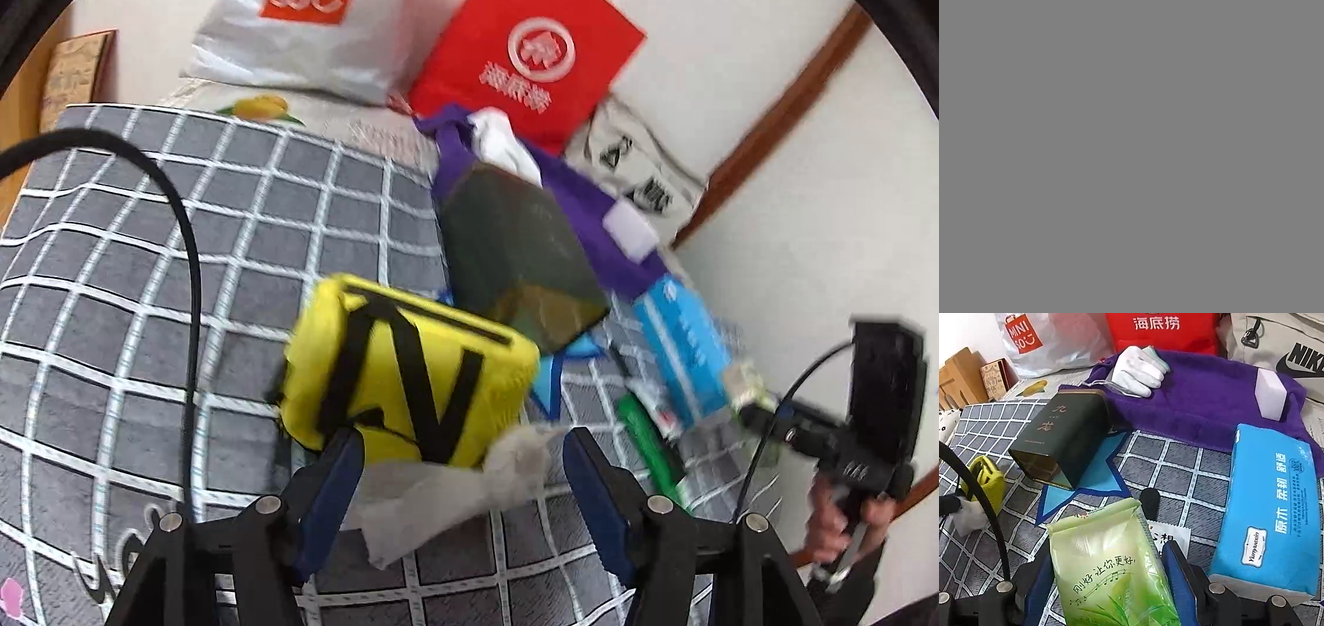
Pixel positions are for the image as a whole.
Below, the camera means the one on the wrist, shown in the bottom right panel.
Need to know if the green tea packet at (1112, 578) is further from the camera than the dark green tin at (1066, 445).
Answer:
No.
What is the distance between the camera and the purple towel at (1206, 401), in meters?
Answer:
0.321 m.
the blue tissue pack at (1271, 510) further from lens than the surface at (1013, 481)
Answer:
No.
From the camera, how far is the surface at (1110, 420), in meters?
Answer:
0.298 m.
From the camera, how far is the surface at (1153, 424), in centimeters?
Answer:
27.9 cm.
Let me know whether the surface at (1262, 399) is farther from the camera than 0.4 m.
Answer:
No.
